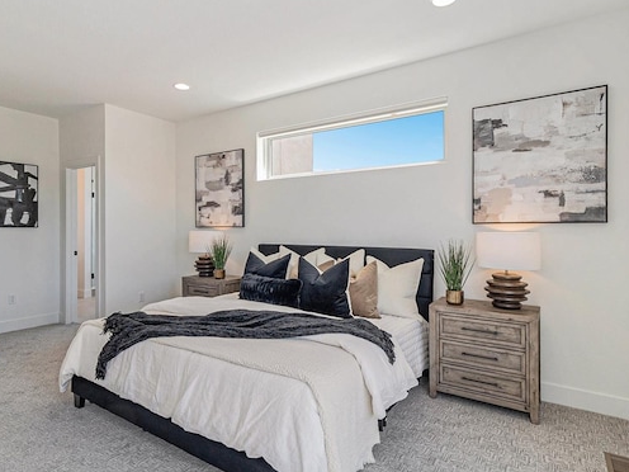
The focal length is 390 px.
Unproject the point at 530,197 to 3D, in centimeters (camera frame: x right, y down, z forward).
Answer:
(161, -29, 306)

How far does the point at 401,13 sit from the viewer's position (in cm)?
275

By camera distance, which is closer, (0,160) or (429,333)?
(429,333)

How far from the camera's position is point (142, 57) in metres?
3.33

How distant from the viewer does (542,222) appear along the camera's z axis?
3024 mm

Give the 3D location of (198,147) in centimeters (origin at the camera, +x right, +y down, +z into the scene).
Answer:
(-156, -118, 518)

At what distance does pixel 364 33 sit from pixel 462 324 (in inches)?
89.4

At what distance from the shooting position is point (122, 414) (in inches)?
93.4

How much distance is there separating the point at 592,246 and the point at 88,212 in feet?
23.3

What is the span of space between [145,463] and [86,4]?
2.86m

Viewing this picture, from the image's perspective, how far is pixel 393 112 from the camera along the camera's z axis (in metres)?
3.76

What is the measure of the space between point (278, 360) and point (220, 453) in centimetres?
53

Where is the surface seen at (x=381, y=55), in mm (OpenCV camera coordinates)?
(557, -1536, 3390)

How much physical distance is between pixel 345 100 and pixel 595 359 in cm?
298

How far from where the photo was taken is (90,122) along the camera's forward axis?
4.71 metres

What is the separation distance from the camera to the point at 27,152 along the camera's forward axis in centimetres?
484

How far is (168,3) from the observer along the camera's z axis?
2.54 meters

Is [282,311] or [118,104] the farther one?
[118,104]

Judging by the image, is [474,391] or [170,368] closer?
[170,368]

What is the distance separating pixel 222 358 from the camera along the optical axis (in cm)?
200

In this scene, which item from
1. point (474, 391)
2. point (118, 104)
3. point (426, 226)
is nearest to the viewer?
point (474, 391)

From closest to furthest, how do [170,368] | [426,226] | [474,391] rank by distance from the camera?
[170,368] < [474,391] < [426,226]

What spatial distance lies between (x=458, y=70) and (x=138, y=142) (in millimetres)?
3824
